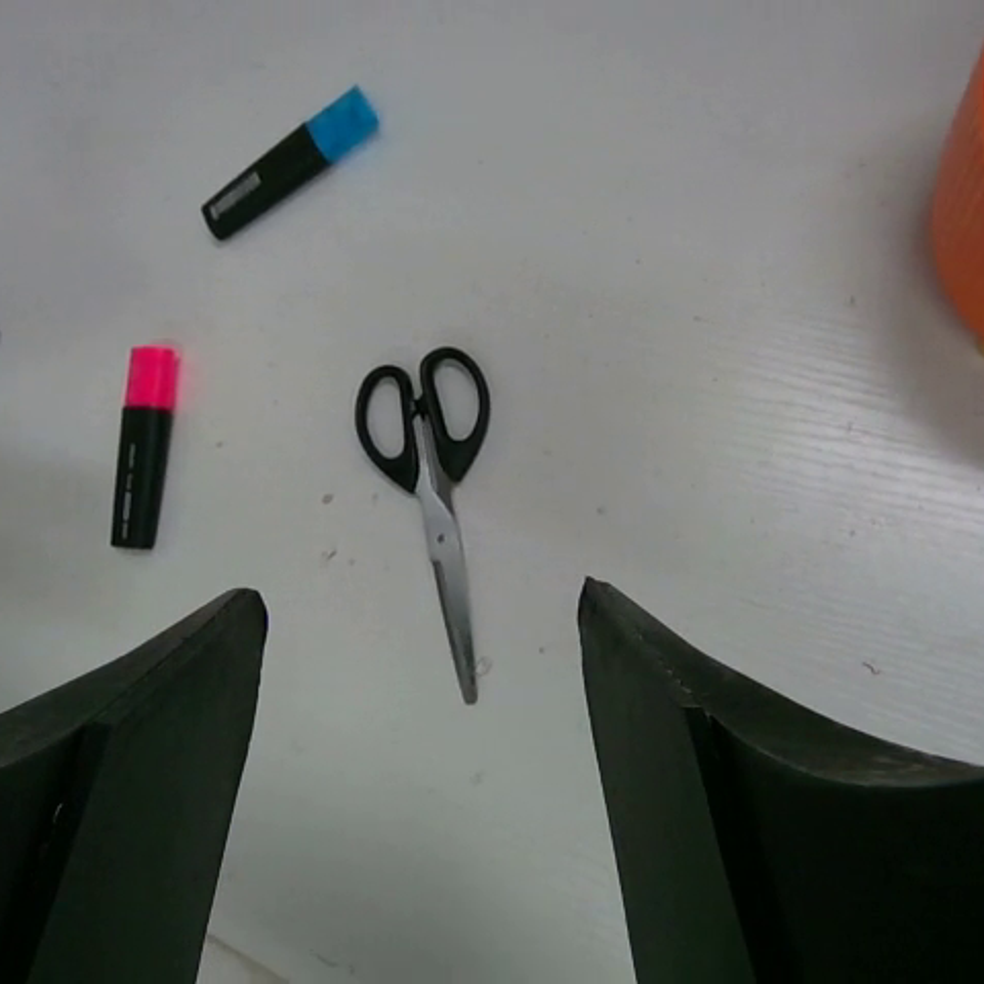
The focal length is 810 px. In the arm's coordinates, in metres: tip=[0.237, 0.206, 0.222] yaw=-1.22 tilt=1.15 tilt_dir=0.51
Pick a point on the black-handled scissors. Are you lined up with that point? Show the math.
Black-handled scissors: pixel (429, 472)
Spot straight below the gripper: (603, 655)
Error right in the picture ≈ -0.071 m
Error up in the picture ≈ 0.082 m
Picture right, in the arm's axes = (cos(yaw), sin(yaw)) = (cos(-1.22), sin(-1.22)) = (0.344, -0.939)
Picture up, in the arm's axes = (-sin(yaw), cos(yaw)) = (0.939, 0.344)
Move = error right × picture right + error up × picture up = -0.071 × (0.344, -0.939) + 0.082 × (0.939, 0.344) = (0.053, 0.095) m
Target = tip + move = (0.237, 0.206) + (0.053, 0.095) = (0.290, 0.301) m
Distance to move = √(0.053² + 0.095²) = 0.109 m
Lined up (within 0.02 m)? 0.109 ≥ 0.02, so no
